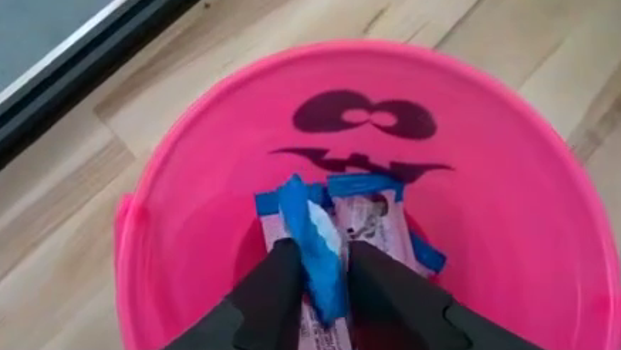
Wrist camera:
The black frame rail at (67, 77) sits 26 cm from the camera.
The distance between the lens and the spot at (83, 201) is 26 cm.
Of the two, the spot at (482, 39) and the spot at (10, 241), the one nearest the camera is the spot at (10, 241).
The spot at (498, 66) is at a depth of 29 cm.
The camera depth at the spot at (333, 96) is 18 cm.
